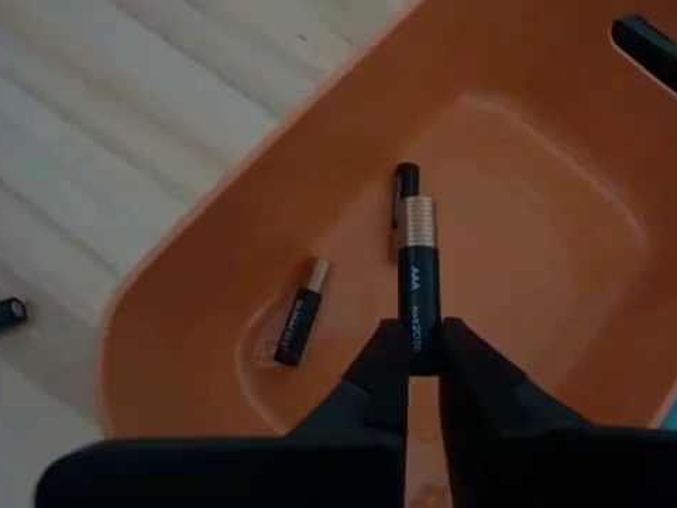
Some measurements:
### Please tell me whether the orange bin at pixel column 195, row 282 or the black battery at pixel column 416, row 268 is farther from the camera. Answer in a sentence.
Of the orange bin at pixel column 195, row 282 and the black battery at pixel column 416, row 268, the camera is farther from the orange bin.

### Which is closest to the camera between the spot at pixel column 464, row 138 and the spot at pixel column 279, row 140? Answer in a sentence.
The nearer to the camera, of the spot at pixel column 464, row 138 and the spot at pixel column 279, row 140, is the spot at pixel column 279, row 140.

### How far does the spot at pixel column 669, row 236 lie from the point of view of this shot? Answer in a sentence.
The spot at pixel column 669, row 236 is at a depth of 18.7cm.

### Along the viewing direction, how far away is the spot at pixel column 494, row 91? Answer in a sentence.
Measured from the camera, the spot at pixel column 494, row 91 is 20.5cm away.

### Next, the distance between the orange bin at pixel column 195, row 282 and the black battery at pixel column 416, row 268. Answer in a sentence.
The orange bin at pixel column 195, row 282 and the black battery at pixel column 416, row 268 are 6.6cm apart.

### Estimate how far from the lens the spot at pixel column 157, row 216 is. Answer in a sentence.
The spot at pixel column 157, row 216 has a depth from the camera of 19.7cm.

